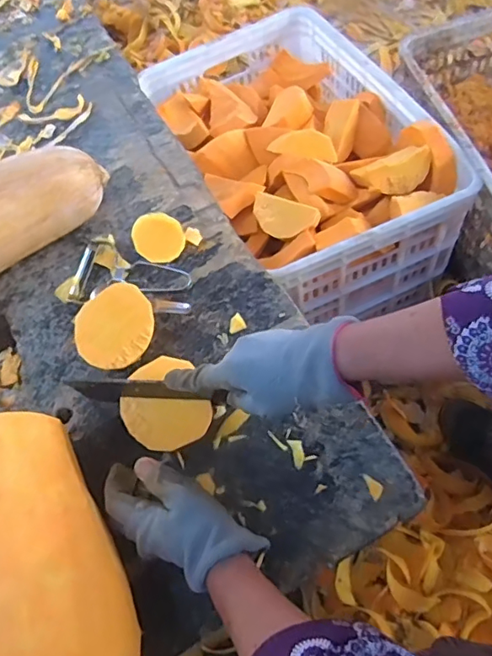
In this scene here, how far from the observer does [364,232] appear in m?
0.666

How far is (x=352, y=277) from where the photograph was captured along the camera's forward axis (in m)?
0.744

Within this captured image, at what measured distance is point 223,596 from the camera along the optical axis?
0.381 meters

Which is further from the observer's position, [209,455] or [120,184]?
[120,184]

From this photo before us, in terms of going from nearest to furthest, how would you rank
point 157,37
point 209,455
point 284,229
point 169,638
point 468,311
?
point 468,311 → point 169,638 → point 209,455 → point 284,229 → point 157,37

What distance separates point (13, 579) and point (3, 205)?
15.90 inches

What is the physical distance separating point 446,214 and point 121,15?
0.998 metres

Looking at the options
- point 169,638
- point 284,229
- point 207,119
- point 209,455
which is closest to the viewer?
point 169,638

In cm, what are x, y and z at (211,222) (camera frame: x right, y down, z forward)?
(-4.5, -13.8, 68.3)

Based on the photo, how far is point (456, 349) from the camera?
341 millimetres

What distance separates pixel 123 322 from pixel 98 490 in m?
0.174

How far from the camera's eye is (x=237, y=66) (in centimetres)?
116.8

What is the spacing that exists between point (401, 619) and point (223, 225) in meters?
0.569

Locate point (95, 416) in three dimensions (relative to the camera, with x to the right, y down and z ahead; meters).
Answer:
(-0.160, 0.094, 0.563)

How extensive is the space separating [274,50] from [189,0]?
0.418 meters

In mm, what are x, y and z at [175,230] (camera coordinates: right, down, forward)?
(-88, -123, 658)

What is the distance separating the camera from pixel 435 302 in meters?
0.368

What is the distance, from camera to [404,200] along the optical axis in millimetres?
703

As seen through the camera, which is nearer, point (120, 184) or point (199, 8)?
point (120, 184)

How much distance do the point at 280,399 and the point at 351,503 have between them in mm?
142

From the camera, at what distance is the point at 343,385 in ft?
1.273

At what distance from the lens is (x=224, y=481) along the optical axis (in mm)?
512

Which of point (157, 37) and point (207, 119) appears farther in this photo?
point (157, 37)
